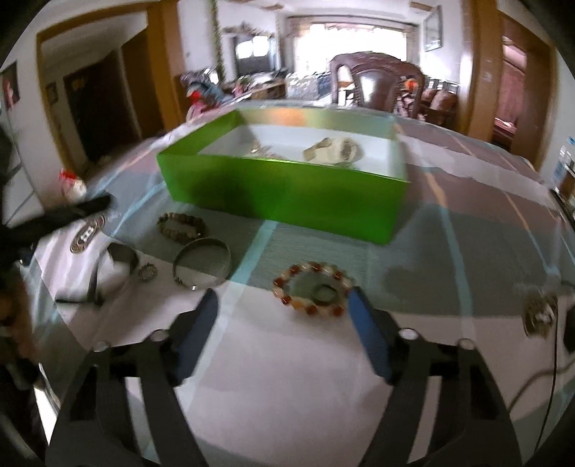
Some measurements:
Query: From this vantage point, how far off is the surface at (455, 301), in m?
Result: 0.147 m
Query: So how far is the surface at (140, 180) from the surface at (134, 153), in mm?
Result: 3403 mm
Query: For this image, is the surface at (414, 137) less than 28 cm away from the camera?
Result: No
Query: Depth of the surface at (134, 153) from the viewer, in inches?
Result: 108.1 in
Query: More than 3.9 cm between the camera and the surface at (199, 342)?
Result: Yes
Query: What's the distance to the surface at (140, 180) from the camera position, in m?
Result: 0.340 m
